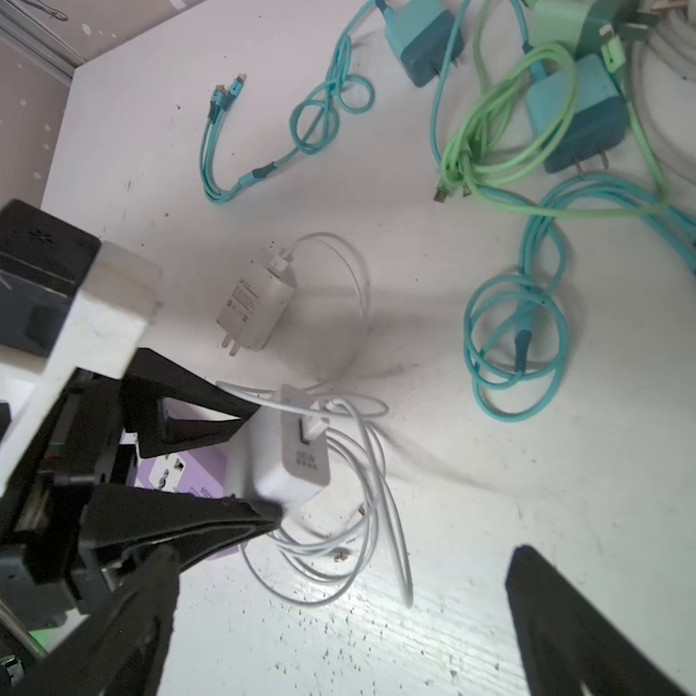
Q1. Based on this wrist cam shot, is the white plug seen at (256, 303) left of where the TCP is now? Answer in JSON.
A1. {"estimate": true}

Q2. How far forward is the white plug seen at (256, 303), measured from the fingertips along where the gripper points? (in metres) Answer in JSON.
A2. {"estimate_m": 0.227}

